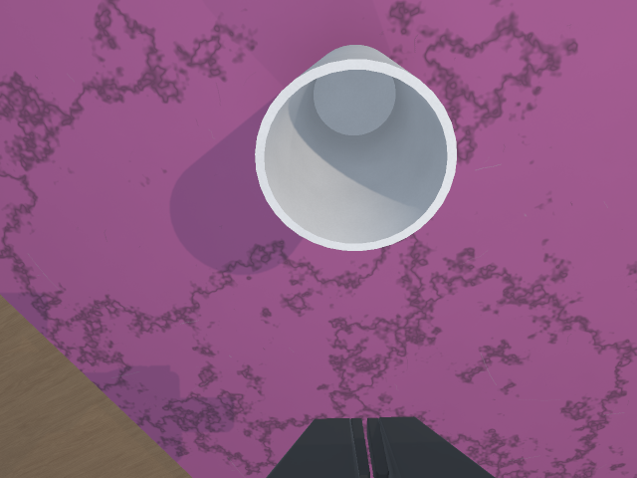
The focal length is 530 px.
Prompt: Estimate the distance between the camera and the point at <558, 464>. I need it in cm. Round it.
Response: 37

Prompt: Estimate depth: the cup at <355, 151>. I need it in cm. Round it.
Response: 25

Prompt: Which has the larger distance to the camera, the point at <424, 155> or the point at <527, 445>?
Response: point at <527, 445>

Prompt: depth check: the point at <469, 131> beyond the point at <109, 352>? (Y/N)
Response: N

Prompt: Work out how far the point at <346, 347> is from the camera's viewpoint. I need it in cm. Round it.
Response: 33

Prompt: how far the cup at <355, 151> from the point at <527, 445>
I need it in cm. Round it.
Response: 25

